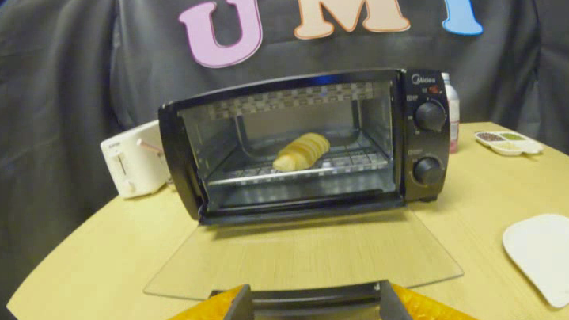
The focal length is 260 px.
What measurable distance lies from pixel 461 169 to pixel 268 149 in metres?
0.374

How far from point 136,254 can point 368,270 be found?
1.111ft

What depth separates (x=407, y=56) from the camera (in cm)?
67.1

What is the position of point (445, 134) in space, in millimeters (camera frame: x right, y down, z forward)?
(189, -40, 265)

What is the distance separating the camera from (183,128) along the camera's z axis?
30.3 centimetres

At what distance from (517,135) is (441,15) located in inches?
19.19

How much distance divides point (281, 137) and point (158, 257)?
31.6 centimetres

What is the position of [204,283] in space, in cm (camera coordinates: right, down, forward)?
(-9.8, 15.9, 25.9)

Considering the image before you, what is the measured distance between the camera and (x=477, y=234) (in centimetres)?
23.5

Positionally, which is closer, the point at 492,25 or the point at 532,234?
the point at 532,234

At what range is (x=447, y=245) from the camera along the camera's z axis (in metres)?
0.235

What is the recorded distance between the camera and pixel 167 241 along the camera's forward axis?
1.162ft

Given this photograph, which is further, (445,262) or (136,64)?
(136,64)

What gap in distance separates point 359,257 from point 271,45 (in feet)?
2.303

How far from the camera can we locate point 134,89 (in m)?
0.815

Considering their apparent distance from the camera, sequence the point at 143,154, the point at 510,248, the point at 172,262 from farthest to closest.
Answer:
the point at 143,154, the point at 172,262, the point at 510,248

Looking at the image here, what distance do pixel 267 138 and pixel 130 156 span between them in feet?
1.010

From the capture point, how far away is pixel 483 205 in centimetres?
28.6

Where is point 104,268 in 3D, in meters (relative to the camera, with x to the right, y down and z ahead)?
(-0.300, 0.183, 0.304)

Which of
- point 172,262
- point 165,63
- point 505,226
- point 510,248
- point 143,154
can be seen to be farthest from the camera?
point 165,63

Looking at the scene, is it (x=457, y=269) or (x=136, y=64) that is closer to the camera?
(x=457, y=269)

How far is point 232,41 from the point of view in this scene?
0.725 meters

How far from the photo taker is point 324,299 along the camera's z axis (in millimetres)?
169
